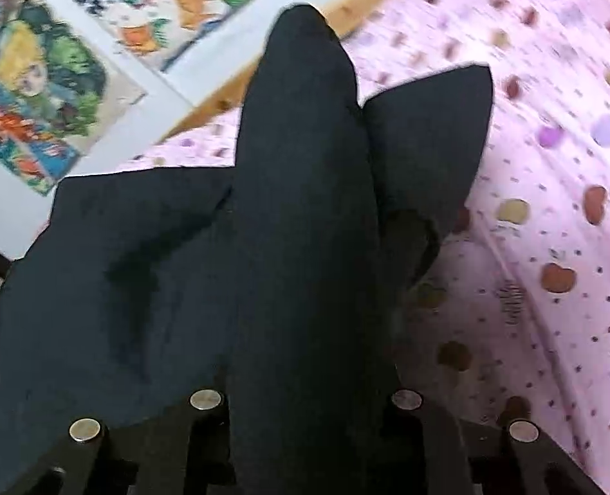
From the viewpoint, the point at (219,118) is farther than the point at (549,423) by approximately 39.9 centimetres.
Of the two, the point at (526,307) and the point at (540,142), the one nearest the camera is the point at (526,307).
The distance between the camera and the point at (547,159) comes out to 18.1 centimetres.
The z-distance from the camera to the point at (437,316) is 18.4 centimetres.
